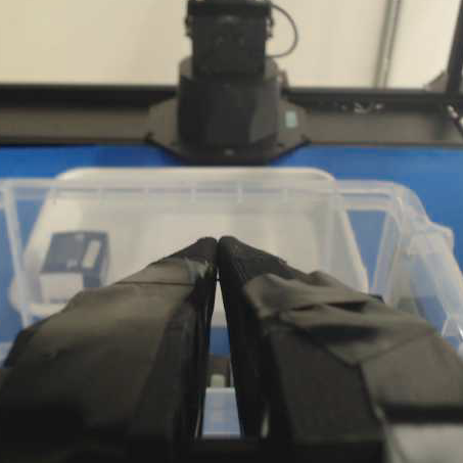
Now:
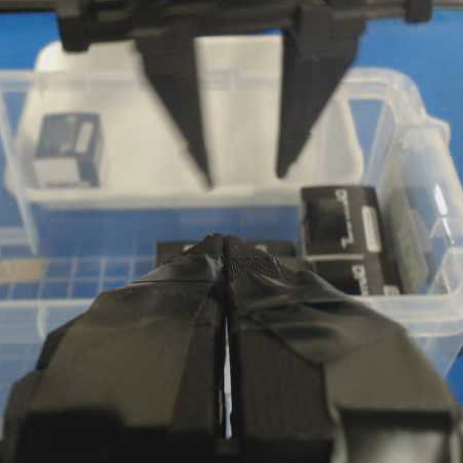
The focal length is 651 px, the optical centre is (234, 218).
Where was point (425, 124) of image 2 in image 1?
[429, 230]
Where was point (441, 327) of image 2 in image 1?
hidden
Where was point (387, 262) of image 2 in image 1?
hidden
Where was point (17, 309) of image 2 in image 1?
hidden
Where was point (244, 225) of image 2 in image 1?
hidden
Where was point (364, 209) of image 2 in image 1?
hidden
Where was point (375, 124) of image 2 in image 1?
[379, 236]
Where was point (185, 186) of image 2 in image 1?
hidden
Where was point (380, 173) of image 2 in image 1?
[387, 285]
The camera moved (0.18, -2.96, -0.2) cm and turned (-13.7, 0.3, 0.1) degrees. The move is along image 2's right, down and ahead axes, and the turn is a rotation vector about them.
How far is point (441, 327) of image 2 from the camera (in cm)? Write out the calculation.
Same point in image 1: hidden, so can't triangulate
Estimated depth ≈ 30.3 cm
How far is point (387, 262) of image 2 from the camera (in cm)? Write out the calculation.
Same point in image 1: hidden, so can't triangulate
Estimated depth ≈ 38.5 cm
